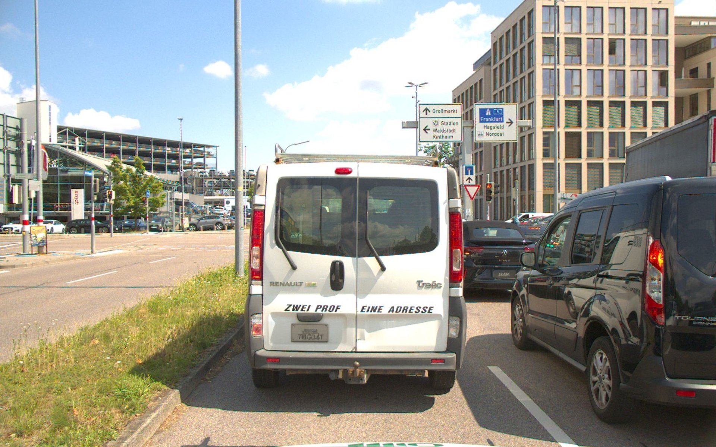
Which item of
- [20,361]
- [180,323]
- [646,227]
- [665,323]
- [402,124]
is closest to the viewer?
[665,323]

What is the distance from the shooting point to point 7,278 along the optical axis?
16768 mm

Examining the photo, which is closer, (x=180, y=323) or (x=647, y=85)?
(x=180, y=323)

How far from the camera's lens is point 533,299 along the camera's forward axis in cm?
681

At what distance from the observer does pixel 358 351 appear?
4.84m

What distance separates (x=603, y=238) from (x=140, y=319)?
5.69m

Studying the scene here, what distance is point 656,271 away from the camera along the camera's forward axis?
13.7ft

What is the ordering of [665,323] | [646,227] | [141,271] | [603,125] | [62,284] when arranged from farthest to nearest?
[603,125]
[141,271]
[62,284]
[646,227]
[665,323]

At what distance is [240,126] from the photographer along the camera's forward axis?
12.9 meters

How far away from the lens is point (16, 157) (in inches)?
1148

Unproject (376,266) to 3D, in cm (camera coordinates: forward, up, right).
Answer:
(486, -36, 10)

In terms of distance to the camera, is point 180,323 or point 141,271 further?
point 141,271

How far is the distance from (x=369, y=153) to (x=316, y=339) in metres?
1.52

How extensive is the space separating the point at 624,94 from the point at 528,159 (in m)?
13.2

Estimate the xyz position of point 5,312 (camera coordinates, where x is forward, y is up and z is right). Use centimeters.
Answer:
(1018, -150, -607)

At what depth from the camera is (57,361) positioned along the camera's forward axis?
226 inches

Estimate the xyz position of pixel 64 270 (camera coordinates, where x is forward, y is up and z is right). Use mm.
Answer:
(18697, -1502, -9303)

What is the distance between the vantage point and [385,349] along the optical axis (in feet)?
15.8

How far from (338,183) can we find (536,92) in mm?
70307

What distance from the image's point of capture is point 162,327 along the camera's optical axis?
23.3 ft

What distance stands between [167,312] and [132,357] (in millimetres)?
2910

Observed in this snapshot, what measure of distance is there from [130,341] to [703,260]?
5371 mm

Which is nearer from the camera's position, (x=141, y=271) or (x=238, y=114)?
(x=238, y=114)
